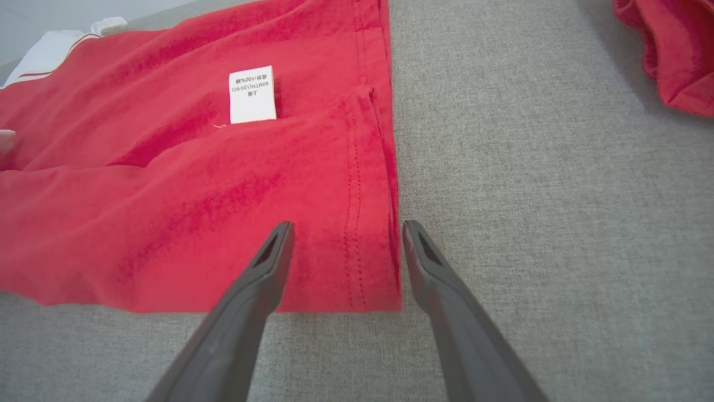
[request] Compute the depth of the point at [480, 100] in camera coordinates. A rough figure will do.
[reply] 14 centimetres.
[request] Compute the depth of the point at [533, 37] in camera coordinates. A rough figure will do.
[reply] 16 centimetres.
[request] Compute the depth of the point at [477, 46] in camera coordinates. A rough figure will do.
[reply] 16 centimetres.
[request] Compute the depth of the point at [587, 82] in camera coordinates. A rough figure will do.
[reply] 14 centimetres.
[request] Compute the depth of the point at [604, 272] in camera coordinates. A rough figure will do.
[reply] 10 centimetres.
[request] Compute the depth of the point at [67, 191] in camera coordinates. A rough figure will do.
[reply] 14 centimetres.
